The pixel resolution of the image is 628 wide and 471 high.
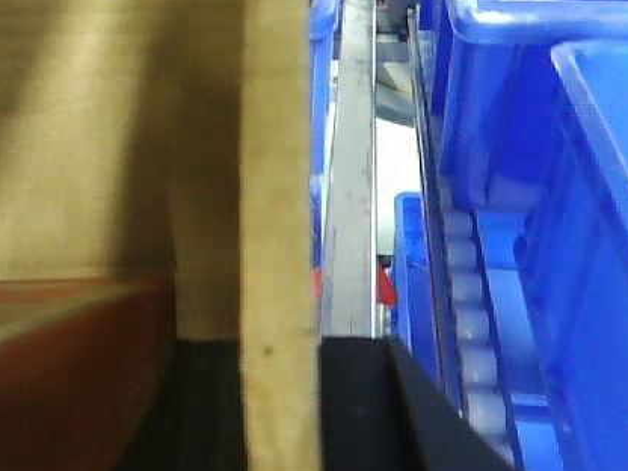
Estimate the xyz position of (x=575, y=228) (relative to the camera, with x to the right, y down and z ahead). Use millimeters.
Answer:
(145, -4, 418)

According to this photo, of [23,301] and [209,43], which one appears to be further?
[209,43]

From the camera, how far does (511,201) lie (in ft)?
1.955

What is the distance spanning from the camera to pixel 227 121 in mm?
250

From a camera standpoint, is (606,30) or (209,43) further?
(606,30)

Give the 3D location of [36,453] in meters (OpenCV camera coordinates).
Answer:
(-0.056, 0.044, 0.153)

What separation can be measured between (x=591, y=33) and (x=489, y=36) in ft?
0.200

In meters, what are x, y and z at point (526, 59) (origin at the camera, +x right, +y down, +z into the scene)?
(0.143, -0.119, 0.499)

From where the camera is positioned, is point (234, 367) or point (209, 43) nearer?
point (234, 367)

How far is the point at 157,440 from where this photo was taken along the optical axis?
8.8cm

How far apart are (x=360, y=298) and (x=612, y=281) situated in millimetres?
190

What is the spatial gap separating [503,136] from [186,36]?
1.144ft

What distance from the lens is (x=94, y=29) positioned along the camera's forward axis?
0.840 ft

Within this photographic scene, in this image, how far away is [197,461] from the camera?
84 millimetres

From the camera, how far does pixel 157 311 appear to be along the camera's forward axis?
234 mm

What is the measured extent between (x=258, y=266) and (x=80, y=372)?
11.2 cm

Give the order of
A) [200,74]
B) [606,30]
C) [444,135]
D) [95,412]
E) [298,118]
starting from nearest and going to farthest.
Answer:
[298,118] < [95,412] < [200,74] < [606,30] < [444,135]

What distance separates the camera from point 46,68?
0.844ft

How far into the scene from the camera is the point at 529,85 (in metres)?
0.515

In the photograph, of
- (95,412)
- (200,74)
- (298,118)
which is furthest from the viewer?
(200,74)

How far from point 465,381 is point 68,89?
0.327 metres

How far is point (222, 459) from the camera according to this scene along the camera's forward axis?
0.274ft

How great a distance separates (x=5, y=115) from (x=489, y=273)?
39.4 centimetres
